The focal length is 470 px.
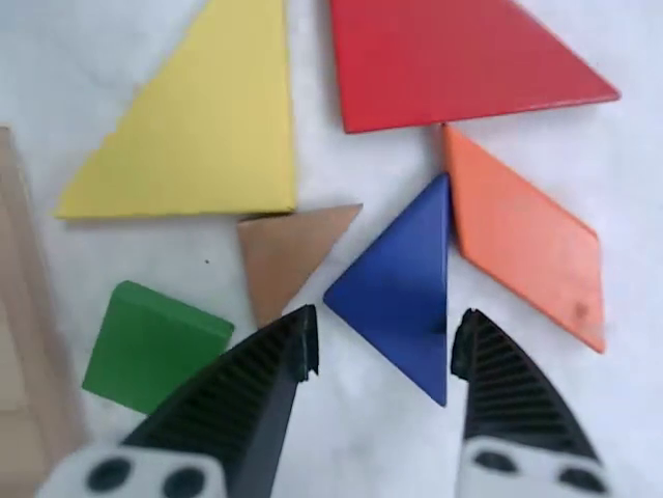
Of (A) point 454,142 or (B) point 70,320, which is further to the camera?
(B) point 70,320

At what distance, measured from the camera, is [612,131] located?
0.396 ft

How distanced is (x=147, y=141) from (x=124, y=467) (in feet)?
0.275

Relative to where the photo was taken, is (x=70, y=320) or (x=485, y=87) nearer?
(x=485, y=87)

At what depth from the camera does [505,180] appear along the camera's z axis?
0.397 feet

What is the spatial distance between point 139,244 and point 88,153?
30 millimetres

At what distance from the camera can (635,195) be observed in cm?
12.4

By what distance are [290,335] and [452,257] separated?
5.2 cm

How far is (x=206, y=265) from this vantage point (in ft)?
0.463

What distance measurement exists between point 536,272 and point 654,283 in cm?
3.5

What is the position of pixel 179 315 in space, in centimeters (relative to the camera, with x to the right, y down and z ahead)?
(-4.2, 2.1, 13.6)

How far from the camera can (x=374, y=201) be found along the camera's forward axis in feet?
0.430

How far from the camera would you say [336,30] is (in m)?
0.115

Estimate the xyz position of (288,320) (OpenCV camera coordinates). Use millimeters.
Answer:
(-9, 19, 116)

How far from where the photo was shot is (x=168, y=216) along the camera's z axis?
0.138 metres

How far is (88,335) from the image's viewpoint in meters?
0.151

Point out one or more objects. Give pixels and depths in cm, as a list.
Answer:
- orange parallelogram (523, 238): 12.4 cm
- brown triangle (290, 255): 13.3 cm
- dark blue triangle (403, 291): 13.1 cm

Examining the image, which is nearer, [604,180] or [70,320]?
[604,180]
